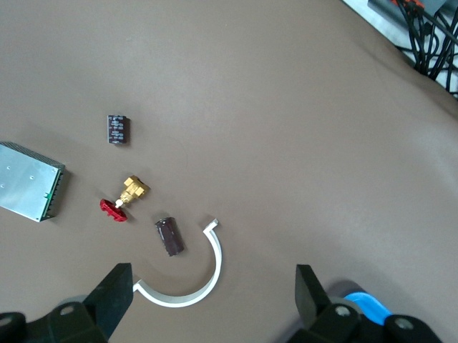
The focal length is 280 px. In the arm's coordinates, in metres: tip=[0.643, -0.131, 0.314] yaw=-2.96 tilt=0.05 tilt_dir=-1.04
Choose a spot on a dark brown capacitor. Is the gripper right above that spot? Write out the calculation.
Dark brown capacitor: at (167, 229)
Spot straight below the gripper: (228, 202)
Offset right in the image ≈ -0.103 m
Offset up in the image ≈ -0.040 m
Image right, in the arm's axes = (cos(yaw), sin(yaw)) = (cos(-2.96), sin(-2.96)) = (-0.984, -0.181)
Image up, in the arm's axes = (-sin(yaw), cos(yaw)) = (0.181, -0.984)
Move = offset right × image right + offset up × image up = -0.103 × (-0.984, -0.181) + (-0.040) × (0.181, -0.984) = (0.094, 0.058) m
New position = tip + move = (0.643, -0.131) + (0.094, 0.058) = (0.737, -0.073) m
Length of the move = √(0.094² + 0.058²) = 0.110 m
Lined up (within 0.02 m)? 0.110 ≥ 0.02, so no
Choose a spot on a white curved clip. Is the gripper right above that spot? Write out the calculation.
White curved clip: at (166, 300)
Spot straight below the gripper: (228, 202)
Offset right in the image ≈ -0.111 m
Offset up in the image ≈ -0.169 m
Image right, in the arm's axes = (cos(yaw), sin(yaw)) = (cos(-2.96), sin(-2.96)) = (-0.984, -0.181)
Image up, in the arm's axes = (-sin(yaw), cos(yaw)) = (0.181, -0.984)
Move = offset right × image right + offset up × image up = -0.111 × (-0.984, -0.181) + (-0.169) × (0.181, -0.984) = (0.079, 0.186) m
New position = tip + move = (0.643, -0.131) + (0.079, 0.186) = (0.722, 0.055) m
Length of the move = √(0.079² + 0.186²) = 0.202 m
Lined up (within 0.02 m)? 0.202 ≥ 0.02, so no
